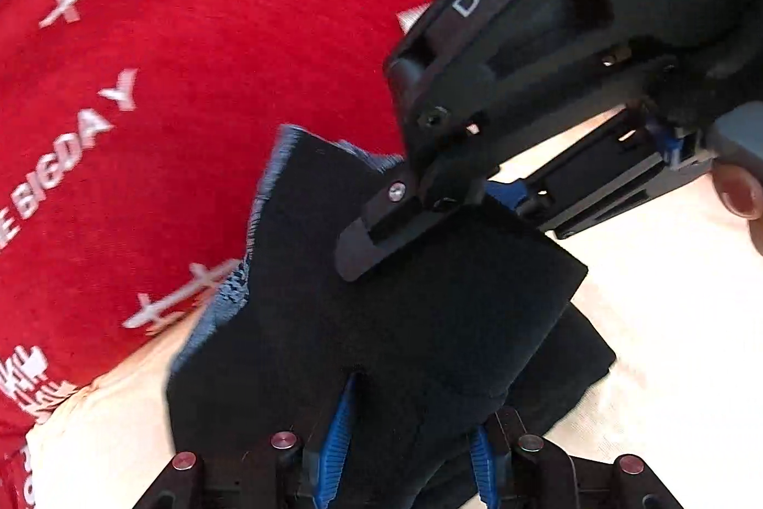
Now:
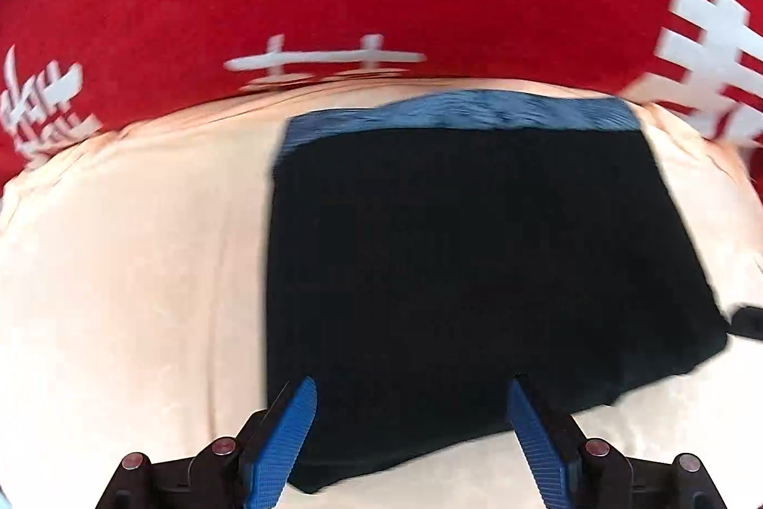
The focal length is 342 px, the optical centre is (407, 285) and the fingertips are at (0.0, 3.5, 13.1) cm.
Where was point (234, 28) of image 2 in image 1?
[116, 296]
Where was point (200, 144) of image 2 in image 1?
[147, 381]
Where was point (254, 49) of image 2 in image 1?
[135, 307]
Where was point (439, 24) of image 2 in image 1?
[229, 230]
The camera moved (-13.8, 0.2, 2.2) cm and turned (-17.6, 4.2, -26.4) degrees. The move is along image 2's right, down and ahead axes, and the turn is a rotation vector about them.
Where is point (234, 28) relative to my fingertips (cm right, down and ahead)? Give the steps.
In image 1: (116, 296)
Lens distortion: too large to triangulate
Estimated depth: about 17.4 cm
Right of the camera: about -12.8 cm
Down from the camera: about -19.0 cm
Offset = (right, down, depth) - fingertips = (-12.8, -19.0, 17.4) - (0.0, 3.5, 13.1) = (-12.8, -22.5, 4.3) cm
Between the fingers? no
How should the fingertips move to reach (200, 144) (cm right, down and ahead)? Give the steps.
In image 1: (147, 381)
Lens distortion: too large to triangulate
Estimated depth: about 24.3 cm
Right of the camera: about -18.3 cm
Down from the camera: about -12.5 cm
Offset = (right, down, depth) - fingertips = (-18.3, -12.5, 24.3) - (0.0, 3.5, 13.1) = (-18.3, -16.0, 11.2) cm
Between the fingers? no
